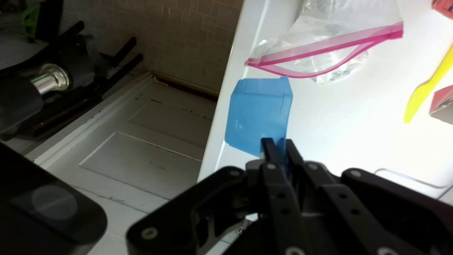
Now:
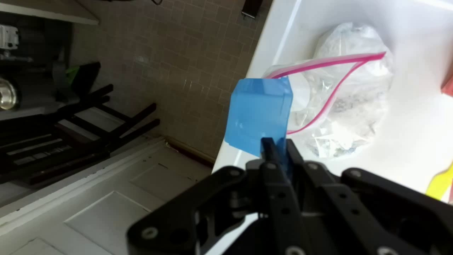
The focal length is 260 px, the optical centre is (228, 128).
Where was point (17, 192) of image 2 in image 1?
[24, 146]
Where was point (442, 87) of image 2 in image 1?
[433, 3]
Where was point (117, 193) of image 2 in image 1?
[119, 133]
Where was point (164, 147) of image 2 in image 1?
[152, 82]
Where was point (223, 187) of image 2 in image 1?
on the gripper
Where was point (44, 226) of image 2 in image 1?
[62, 172]
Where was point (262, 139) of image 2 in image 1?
on the gripper
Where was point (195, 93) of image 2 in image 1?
[175, 21]
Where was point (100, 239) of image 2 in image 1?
[117, 175]
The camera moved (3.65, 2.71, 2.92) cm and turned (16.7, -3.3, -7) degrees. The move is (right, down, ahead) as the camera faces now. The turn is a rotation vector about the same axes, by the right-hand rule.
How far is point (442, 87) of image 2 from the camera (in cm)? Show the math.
Same point in image 1: (433, 3)
Lens distortion: small
Corrected for the turn = (433, 3) rotated by (-16.7, 3.3, 7) degrees = (450, 108)
Disparity in y = 108 − 87 = 21 px
Pixels from centre = 108 − 128 = -20 px
Depth = (focal length × move down − pixels from centre × move ahead) / disparity = (260 × 2.71 − (-20) × 2.92) / 21 = (704.6 − (-58.4)) / 21 = 763 / 21 = 36.3 cm
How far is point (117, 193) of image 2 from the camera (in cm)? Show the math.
Same point in image 1: (119, 133)
Lens distortion: small
Corrected for the turn = (119, 133) rotated by (-16.7, 3.3, 7) degrees = (128, 197)
Disparity in x = 128 − 117 = 11 px
Pixels from centre = 128 − 228 = -100 px
Depth = (focal length × move right − pixels from centre × move ahead) / disparity = (260 × 3.65 − (-100) × 2.92) / 11 = (949 − (-292)) / 11 = 1241 / 11 = 112.8 cm
